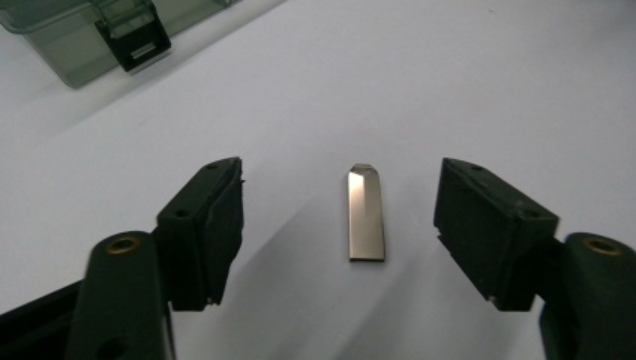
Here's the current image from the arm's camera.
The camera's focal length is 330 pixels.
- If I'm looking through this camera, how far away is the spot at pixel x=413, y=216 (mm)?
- Estimated at 123 millimeters.
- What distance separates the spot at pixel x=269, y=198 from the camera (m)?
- It's roughly 0.126 meters from the lens.
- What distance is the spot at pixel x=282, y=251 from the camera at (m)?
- It's 0.115 meters away.
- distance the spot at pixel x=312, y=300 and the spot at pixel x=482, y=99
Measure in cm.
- They're about 12.2 centimeters apart.
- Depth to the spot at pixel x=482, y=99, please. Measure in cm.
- It's about 15.5 centimeters away.
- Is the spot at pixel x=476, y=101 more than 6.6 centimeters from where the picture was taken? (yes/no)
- yes
